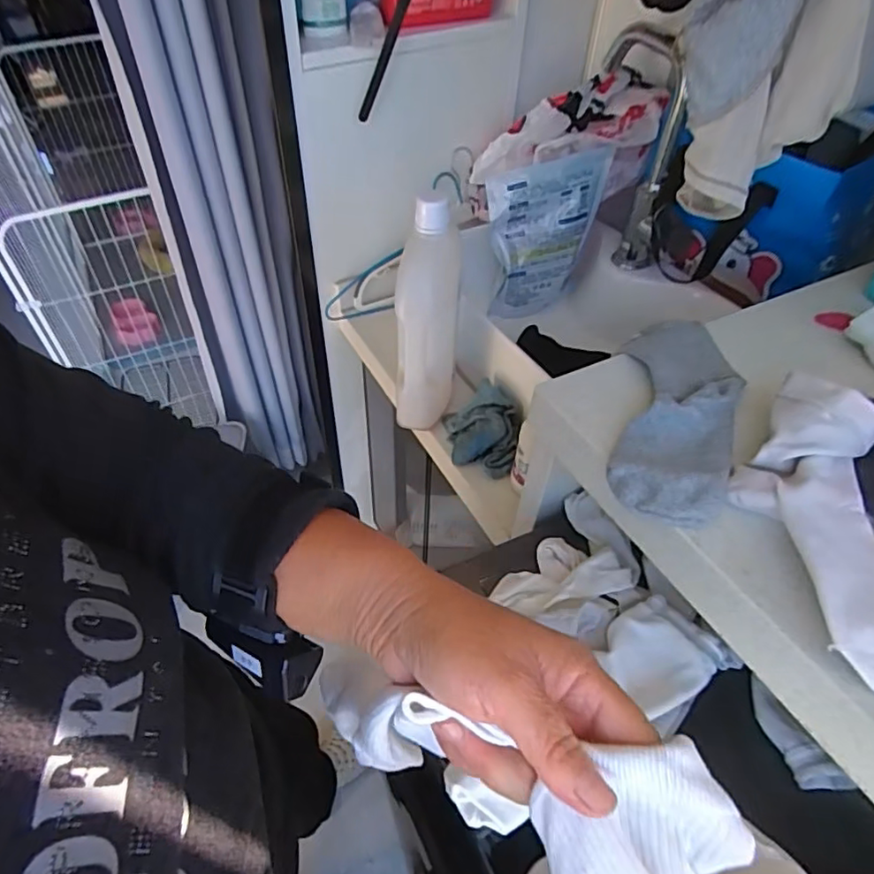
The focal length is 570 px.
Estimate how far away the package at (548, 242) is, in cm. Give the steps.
Endpoints: (535, 162), (535, 314)
True span ≈ 22.0 cm
Apparent span = 314 - 162 = 152 px
Depth = focal length × true span / apparent span = 570 × 22.0 / 152 = 82.5 cm
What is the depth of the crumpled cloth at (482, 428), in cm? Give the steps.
Endpoints: (491, 381), (491, 476)
True span ≈ 12.3 cm
Apparent span = 476 - 381 = 95 px
Depth = focal length × true span / apparent span = 570 × 12.3 / 95 = 73.8 cm
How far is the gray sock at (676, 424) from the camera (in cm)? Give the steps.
Endpoints: (690, 322), (662, 520)
True span ≈ 15.5 cm
Apparent span = √((690 - 662)² + (520 - 322)²) = 200 px
Depth = focal length × true span / apparent span = 570 × 15.5 / 200 = 44.2 cm
